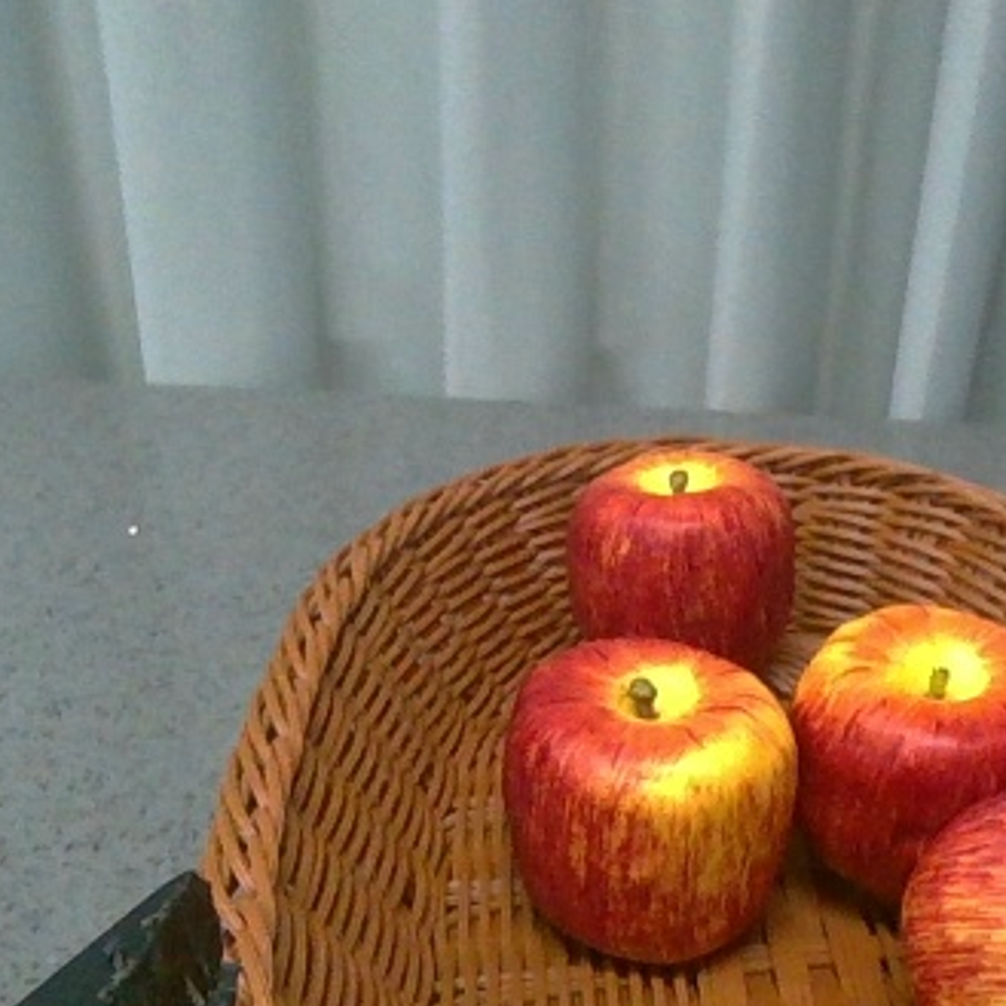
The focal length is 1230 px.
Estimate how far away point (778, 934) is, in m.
0.296
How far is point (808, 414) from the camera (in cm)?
68.4
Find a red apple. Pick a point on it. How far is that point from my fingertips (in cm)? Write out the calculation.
Where the fingertips would meet: at (704, 887), depth: about 10.2 cm
Red apple: at (649, 750), depth: about 26.4 cm
Ahead = object depth - fingertip depth = 26.4 - 10.2 = 16.2 cm
Right of the fingertips: about 0.2 cm
Down from the fingertips: about 0.5 cm
Total distance = sqrt(ahead^2 + right^2 + down^2) = sqrt(16.2^2 + 0.2^2 + 0.5^2) = 16.2 cm
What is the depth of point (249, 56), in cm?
59.7
